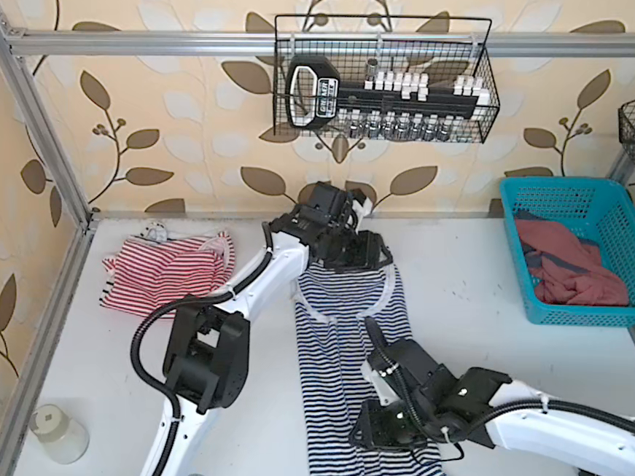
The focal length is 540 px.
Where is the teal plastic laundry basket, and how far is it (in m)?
(587, 256), 1.133 m
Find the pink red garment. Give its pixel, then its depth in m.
(557, 283), 1.058 m
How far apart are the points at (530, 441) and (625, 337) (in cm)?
62.0
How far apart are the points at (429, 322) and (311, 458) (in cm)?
35.7
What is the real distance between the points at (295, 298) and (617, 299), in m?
0.612
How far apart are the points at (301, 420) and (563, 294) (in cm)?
56.9
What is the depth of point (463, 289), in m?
1.103
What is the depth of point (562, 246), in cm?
113.9
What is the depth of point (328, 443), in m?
0.889
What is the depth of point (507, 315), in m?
1.064
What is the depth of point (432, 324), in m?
1.049
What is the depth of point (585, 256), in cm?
112.9
